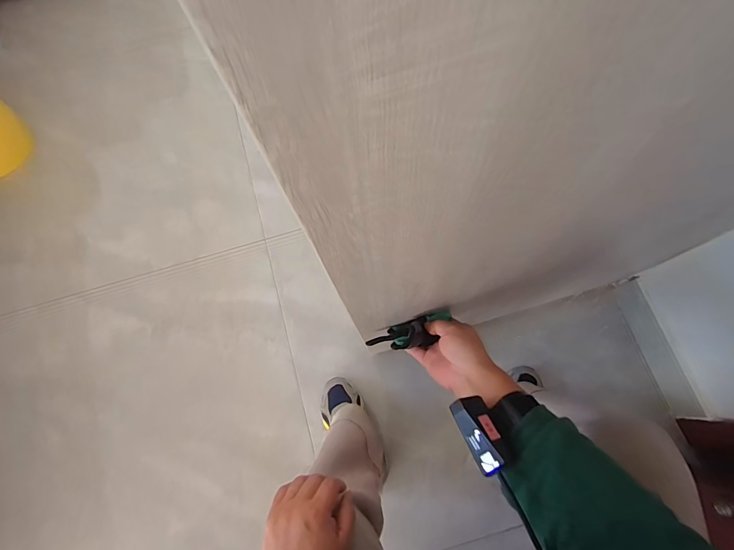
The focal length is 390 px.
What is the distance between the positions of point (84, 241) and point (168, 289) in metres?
0.29

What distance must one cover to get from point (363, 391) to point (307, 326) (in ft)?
0.66

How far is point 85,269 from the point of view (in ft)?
3.31

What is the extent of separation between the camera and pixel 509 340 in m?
0.88

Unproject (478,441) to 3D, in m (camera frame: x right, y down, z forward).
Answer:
(0.106, 0.158, 0.371)

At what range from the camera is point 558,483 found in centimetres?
34.1

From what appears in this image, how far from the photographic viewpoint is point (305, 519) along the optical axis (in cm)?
40.0

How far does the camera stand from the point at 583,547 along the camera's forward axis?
31.9cm

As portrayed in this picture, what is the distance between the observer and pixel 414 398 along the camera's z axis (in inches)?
35.74

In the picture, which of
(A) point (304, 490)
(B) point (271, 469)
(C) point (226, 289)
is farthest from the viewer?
(C) point (226, 289)

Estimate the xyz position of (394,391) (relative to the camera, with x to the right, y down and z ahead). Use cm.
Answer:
(6.4, 27.1, 91.3)

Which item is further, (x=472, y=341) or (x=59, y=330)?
(x=59, y=330)

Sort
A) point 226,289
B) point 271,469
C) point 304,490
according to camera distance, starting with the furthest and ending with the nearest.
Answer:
1. point 226,289
2. point 271,469
3. point 304,490

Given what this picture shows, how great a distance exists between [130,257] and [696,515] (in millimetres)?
1149

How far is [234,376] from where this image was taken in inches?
35.64

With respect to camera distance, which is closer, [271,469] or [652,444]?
[652,444]

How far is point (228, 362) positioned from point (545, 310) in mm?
743

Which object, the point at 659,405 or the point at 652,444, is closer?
the point at 652,444

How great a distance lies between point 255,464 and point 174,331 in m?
0.36

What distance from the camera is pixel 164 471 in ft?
2.76

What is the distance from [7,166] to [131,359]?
24.95 inches

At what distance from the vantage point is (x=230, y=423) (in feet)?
2.85

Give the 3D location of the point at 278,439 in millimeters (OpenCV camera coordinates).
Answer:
(-196, 364, 866)
